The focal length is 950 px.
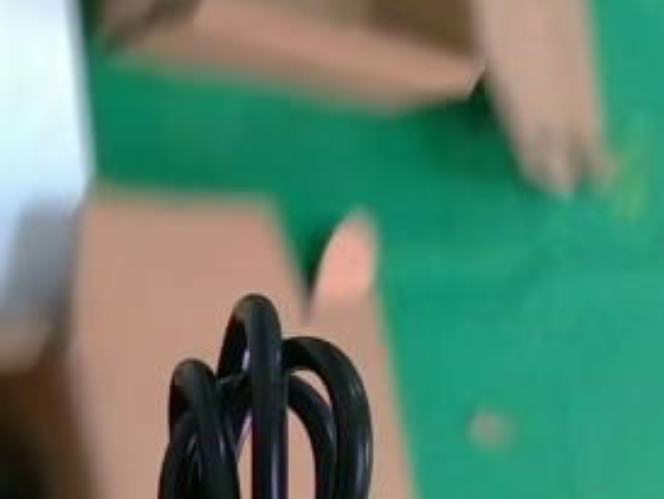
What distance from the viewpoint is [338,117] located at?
456mm

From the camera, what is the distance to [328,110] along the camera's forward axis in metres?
0.451

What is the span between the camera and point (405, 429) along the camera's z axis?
1.491ft

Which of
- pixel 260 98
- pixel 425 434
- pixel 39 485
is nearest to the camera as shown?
pixel 39 485

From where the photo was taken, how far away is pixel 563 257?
0.586m

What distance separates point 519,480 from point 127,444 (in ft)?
0.992

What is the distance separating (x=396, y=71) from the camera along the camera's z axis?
16.35 inches

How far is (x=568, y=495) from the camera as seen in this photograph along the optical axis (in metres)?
0.550

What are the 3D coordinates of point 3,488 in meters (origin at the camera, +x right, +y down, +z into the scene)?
(-0.092, 0.067, 0.255)

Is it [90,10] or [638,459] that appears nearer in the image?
[90,10]

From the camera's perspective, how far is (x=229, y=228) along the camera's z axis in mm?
371

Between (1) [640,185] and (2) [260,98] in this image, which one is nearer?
(2) [260,98]

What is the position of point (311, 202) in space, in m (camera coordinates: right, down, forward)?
(-0.010, -0.021, 0.431)

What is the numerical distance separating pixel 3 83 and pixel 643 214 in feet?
1.571

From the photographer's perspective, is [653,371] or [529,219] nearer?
[529,219]

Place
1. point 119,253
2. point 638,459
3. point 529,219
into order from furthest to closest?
point 638,459
point 529,219
point 119,253

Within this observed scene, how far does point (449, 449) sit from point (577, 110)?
0.253 meters

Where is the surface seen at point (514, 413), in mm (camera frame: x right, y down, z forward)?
(97, 89, 525)

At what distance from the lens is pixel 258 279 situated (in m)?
0.383

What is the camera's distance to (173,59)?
0.368 m

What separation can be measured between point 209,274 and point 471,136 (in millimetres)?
230

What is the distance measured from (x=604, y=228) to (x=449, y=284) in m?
0.172

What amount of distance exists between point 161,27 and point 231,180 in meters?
0.083
